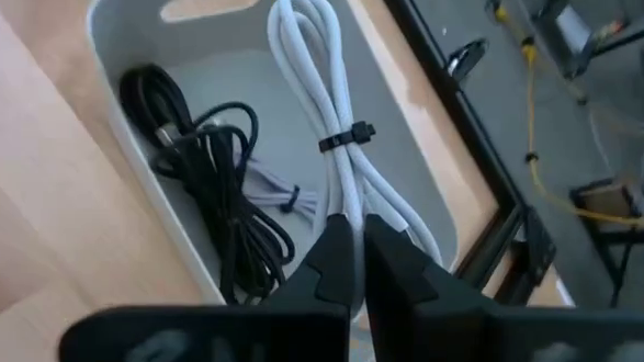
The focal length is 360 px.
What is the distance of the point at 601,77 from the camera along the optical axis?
9.497 feet

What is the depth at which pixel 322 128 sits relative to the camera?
0.356ft

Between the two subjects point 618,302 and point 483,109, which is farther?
point 618,302

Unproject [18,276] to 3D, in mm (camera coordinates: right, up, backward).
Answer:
(-136, -43, -157)

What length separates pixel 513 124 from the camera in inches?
78.67

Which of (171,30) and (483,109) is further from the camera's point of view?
(483,109)

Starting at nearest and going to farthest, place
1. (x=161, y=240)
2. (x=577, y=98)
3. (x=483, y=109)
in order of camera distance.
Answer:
1. (x=161, y=240)
2. (x=483, y=109)
3. (x=577, y=98)

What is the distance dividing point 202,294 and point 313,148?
0.409ft

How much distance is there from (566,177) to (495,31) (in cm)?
101.1

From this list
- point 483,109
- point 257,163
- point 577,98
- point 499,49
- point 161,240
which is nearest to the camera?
point 161,240

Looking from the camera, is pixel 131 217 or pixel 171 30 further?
pixel 171 30

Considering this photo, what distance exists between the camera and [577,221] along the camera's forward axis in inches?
85.01

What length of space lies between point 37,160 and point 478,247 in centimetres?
33.6

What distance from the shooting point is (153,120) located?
7.72 inches

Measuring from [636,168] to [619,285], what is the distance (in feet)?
4.104

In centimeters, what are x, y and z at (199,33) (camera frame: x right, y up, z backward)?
(-7.8, 9.3, -22.2)

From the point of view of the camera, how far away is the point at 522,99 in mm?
2116

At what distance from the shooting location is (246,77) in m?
0.245

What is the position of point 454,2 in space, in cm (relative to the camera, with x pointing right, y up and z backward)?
(73.3, 98.5, -193.0)

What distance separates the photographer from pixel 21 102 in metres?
0.170

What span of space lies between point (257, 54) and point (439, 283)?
22.7cm

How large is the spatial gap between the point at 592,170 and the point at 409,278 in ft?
9.889

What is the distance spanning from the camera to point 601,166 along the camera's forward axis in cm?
254.7
